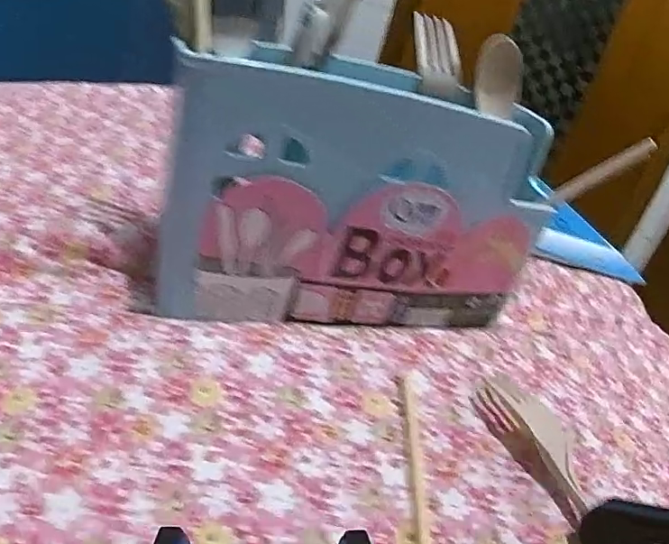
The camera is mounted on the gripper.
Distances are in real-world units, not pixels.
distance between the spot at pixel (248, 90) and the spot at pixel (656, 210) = 1591 millimeters
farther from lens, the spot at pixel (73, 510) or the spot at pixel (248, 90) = the spot at pixel (248, 90)
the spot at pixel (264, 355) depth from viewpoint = 225 millimeters
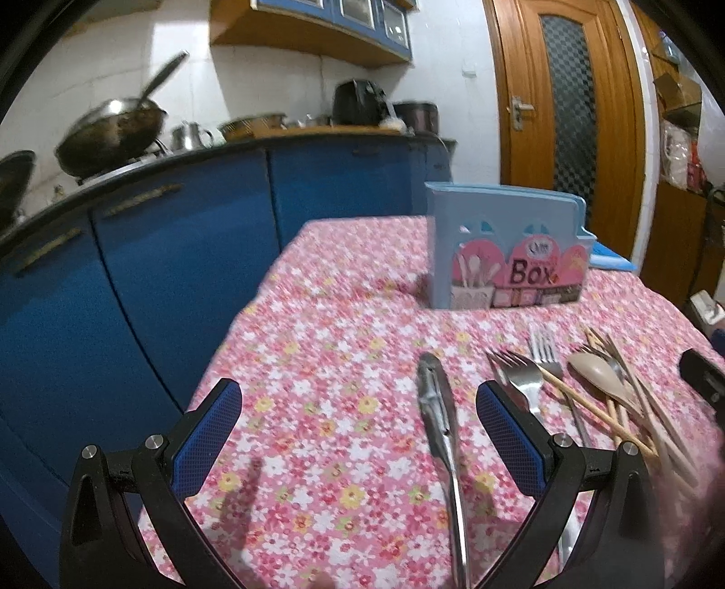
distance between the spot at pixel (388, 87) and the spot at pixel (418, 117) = 463 millimeters
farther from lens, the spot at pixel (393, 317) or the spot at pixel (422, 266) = the spot at pixel (422, 266)
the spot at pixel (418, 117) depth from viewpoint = 1176 millimeters
